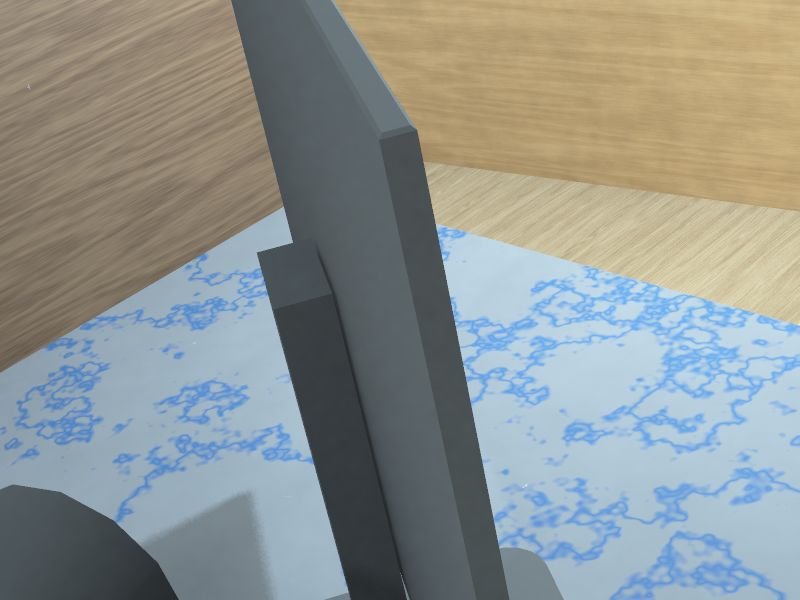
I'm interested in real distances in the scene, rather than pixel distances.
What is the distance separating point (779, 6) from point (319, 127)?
7.275 feet

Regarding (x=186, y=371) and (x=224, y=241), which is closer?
(x=186, y=371)

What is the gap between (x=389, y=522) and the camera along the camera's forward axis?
65.6cm

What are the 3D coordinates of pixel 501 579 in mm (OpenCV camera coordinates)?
(25, 68, 340)

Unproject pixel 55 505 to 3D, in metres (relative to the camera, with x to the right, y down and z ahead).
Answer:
(-0.128, 0.076, 0.520)

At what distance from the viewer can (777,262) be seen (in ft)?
8.277

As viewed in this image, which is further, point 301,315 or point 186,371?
point 186,371

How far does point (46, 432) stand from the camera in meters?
1.059

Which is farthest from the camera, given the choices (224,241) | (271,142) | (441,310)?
(224,241)

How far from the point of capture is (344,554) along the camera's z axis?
64.0 centimetres

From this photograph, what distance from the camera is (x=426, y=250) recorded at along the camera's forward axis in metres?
0.295

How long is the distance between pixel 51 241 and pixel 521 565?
533 mm

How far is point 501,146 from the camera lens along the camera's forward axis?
302.4cm

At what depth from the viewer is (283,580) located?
861 mm

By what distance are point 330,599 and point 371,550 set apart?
19.2 centimetres

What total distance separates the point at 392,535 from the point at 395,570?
0.72 inches

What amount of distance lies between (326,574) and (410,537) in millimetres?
340

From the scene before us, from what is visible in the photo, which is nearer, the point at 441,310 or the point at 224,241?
the point at 441,310

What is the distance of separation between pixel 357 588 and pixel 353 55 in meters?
0.379

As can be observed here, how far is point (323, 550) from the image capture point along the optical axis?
87.8 centimetres

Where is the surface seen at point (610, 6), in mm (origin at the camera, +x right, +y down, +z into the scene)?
(403, -561, 2683)

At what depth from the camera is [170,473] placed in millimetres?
982

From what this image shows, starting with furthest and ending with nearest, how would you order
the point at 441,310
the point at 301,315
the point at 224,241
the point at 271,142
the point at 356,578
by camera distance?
1. the point at 224,241
2. the point at 271,142
3. the point at 356,578
4. the point at 301,315
5. the point at 441,310
